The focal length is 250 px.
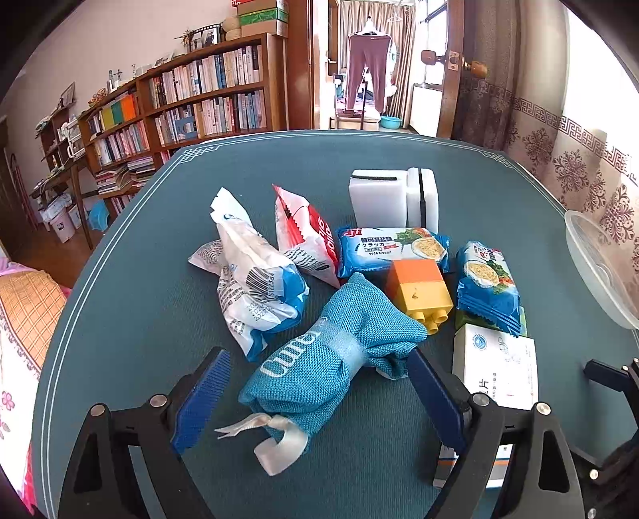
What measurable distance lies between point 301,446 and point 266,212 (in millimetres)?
214

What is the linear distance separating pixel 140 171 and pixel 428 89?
3.641 metres

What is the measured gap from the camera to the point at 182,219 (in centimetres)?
24.6

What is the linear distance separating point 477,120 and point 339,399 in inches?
39.34

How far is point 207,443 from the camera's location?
0.107 meters

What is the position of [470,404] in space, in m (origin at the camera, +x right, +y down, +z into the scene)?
(0.051, 0.042, 0.065)

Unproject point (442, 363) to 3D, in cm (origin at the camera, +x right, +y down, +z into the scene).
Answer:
(7.7, 5.3, 13.8)

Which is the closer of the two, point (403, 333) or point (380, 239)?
point (403, 333)

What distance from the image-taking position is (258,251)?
13.6 cm

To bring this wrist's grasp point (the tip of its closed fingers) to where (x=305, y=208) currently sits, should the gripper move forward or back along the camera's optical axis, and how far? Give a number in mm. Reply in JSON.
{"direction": "forward", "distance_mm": 23}

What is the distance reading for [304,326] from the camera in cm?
15.9

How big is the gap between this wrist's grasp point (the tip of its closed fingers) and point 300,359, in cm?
3.0

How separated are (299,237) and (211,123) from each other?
4.367 ft

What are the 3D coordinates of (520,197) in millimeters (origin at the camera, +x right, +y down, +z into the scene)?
(329, -138, 290)

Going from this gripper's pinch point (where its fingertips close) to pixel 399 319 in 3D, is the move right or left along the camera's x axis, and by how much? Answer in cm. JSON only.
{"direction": "right", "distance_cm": 4.1}

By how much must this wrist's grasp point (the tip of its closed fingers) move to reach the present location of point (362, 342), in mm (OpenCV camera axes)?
(20, -5, -16)

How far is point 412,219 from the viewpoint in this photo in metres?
0.203

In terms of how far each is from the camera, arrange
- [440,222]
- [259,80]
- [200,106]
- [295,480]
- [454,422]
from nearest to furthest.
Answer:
1. [454,422]
2. [295,480]
3. [440,222]
4. [259,80]
5. [200,106]

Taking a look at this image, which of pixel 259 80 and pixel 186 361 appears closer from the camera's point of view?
pixel 186 361

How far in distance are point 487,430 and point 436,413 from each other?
0.083 ft

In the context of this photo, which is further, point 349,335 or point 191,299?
point 191,299

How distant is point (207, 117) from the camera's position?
997mm

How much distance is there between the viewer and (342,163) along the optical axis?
0.317 m

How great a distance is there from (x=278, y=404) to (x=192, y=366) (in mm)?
80

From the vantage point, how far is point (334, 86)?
2169 mm

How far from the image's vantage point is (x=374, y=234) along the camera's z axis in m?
0.187

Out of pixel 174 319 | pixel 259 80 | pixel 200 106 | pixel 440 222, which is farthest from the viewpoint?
pixel 200 106
